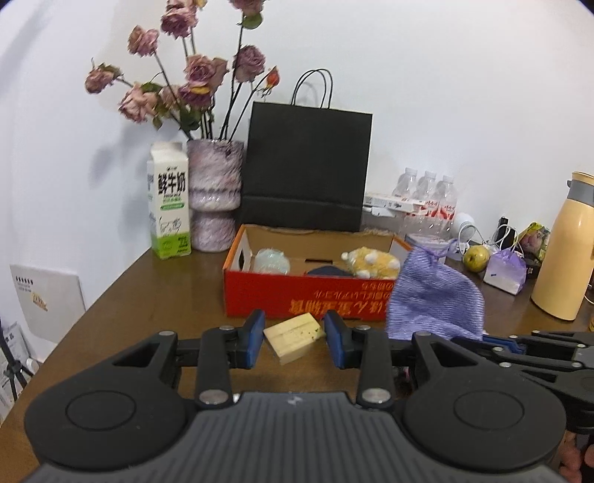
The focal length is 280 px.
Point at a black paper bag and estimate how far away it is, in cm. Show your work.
Pixel: (304, 173)
Opposite edges: (244, 162), (366, 174)
Size in pixels = sqrt((366 - 244)^2 + (174 - 162)^2) = 123 px
Physical size: about 25.1 cm
Distance = focal length * physical size / size in pixels = 280 * 25.1 / 123 = 57.1 cm
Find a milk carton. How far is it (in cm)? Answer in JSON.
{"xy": [167, 167], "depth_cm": 47.5}
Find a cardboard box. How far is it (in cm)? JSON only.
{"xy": [293, 294], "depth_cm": 35.5}
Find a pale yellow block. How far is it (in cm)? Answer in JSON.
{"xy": [291, 337], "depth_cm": 13.5}
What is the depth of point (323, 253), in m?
0.581
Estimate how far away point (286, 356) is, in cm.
12.8
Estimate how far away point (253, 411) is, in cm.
5.4
